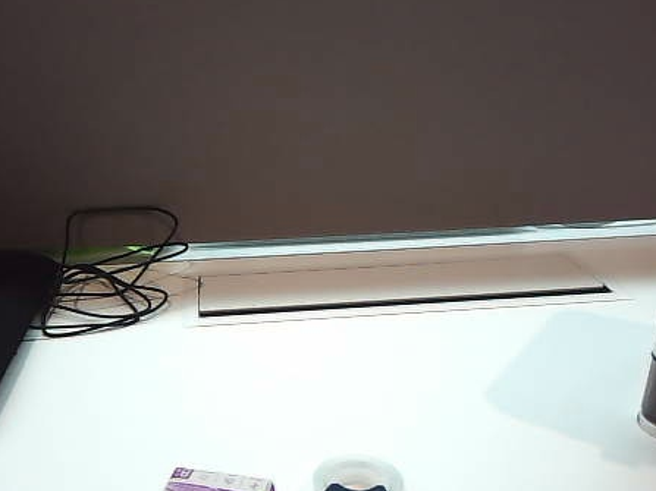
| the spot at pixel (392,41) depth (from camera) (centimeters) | 62.0 |
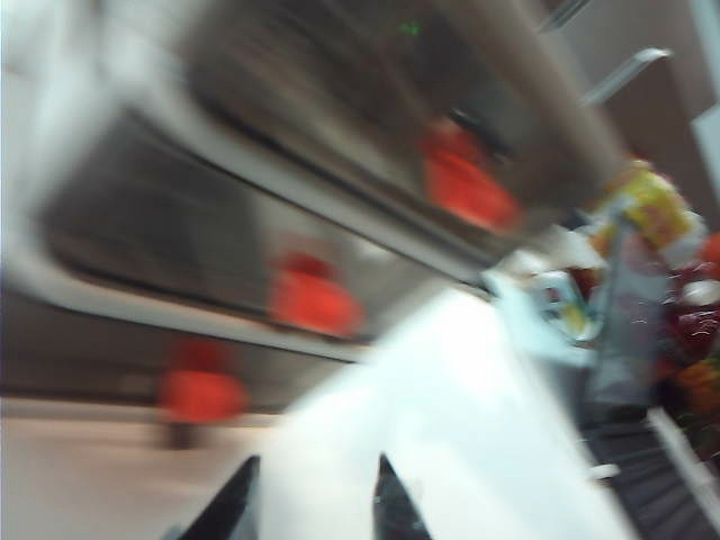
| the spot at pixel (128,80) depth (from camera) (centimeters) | 9.1 |
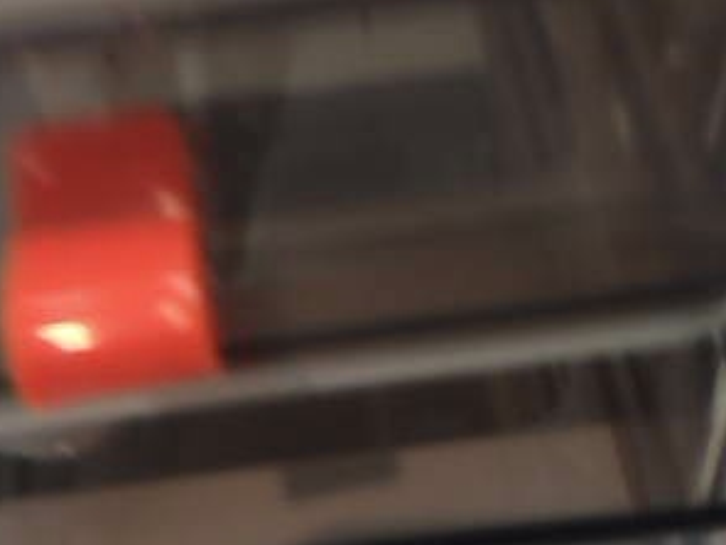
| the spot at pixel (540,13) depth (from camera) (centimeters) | 9.1 |
